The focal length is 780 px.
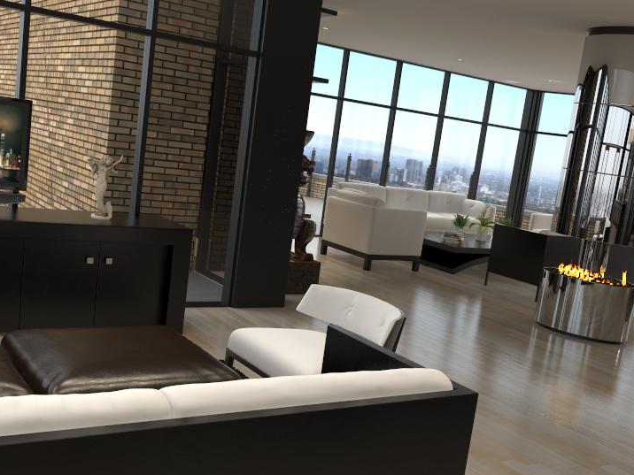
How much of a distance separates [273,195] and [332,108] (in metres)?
5.25

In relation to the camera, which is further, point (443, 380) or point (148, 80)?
point (148, 80)

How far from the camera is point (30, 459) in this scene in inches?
67.3

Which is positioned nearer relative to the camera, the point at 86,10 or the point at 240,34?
the point at 86,10

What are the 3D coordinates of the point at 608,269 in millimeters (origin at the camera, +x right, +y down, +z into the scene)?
(3447, 376, 9113)

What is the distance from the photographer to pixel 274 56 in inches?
244

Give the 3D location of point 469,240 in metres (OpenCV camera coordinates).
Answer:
(2.08, 0.04, 10.59)

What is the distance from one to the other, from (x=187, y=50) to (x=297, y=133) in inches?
43.2

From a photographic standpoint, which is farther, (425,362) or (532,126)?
(532,126)

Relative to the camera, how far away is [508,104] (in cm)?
1330

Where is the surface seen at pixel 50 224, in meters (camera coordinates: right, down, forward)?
(-1.62, -0.08, 4.81)

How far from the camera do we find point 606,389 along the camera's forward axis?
5400mm

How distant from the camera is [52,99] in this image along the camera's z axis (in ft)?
17.9

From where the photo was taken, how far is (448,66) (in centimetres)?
1180

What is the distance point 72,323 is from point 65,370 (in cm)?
214

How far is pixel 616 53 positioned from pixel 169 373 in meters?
5.19

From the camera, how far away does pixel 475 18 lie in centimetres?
732

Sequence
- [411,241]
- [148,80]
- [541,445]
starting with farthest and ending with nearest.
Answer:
[411,241], [148,80], [541,445]

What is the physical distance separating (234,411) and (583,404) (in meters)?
3.59

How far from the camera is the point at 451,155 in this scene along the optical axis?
42.0 feet

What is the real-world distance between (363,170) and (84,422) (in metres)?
10.3

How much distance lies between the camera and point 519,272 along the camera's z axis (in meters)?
8.73

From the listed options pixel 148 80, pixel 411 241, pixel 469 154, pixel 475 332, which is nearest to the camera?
pixel 148 80
